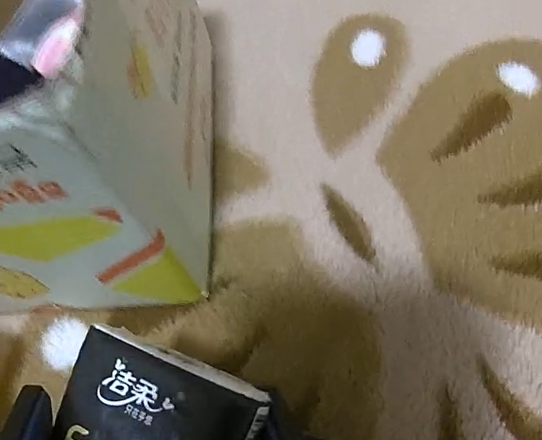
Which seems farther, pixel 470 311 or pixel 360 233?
pixel 360 233

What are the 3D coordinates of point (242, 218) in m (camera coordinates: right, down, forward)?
(-0.011, -0.001, 0.192)

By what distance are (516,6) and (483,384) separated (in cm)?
21.5

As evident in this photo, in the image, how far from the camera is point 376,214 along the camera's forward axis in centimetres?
18.4

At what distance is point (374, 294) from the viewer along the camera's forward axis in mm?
167

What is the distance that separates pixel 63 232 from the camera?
0.409ft

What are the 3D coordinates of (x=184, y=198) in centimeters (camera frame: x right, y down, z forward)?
(-2.8, -0.7, 15.7)

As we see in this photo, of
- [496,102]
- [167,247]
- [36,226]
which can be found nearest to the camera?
[36,226]

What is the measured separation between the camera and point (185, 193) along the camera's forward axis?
0.160 meters

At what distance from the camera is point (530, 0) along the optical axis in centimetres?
24.6

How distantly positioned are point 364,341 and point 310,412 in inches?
1.16

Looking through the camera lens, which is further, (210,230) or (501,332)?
(210,230)

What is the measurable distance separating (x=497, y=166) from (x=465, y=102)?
0.117 ft

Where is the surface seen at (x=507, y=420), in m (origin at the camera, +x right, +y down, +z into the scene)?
(0.080, 0.060, 0.136)

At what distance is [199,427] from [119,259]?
6.4 centimetres

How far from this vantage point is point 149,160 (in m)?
0.128

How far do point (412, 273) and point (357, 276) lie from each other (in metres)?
0.020

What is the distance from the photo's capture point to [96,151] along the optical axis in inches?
3.99

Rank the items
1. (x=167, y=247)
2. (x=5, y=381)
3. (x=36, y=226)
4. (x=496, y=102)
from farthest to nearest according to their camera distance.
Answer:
1. (x=496, y=102)
2. (x=5, y=381)
3. (x=167, y=247)
4. (x=36, y=226)

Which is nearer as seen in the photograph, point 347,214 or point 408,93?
point 347,214

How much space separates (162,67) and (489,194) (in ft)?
0.423

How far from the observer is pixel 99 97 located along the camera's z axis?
0.099m

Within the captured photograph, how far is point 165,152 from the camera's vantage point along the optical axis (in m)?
0.142
